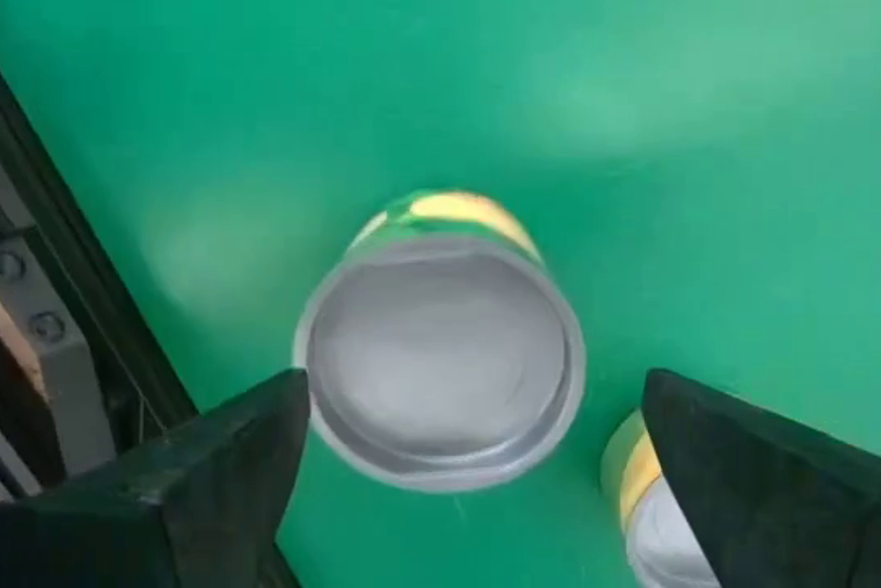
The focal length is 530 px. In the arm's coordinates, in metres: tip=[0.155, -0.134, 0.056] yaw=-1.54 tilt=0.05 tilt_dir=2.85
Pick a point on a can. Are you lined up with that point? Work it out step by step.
Can: pixel (442, 363)
Where the gripper would land: (475, 355)
Error right in the image ≈ -0.007 m
Error up in the image ≈ -0.002 m
Image right, in the arm's axes = (cos(yaw), sin(yaw)) = (cos(-1.54), sin(-1.54)) = (0.031, -1.000)
Image up, in the arm's axes = (-sin(yaw), cos(yaw)) = (1.000, 0.031)
Move = error right × image right + error up × image up = -0.007 × (0.031, -1.000) + (-0.002) × (1.000, 0.031) = (-0.002, 0.007) m
Goal = tip + move = (0.155, -0.134) + (-0.002, 0.007) = (0.153, -0.127) m
Distance to move = √((-0.002)² + 0.007²) = 0.007 m
Lined up (within 0.02 m)? 0.007 < 0.02, so yes
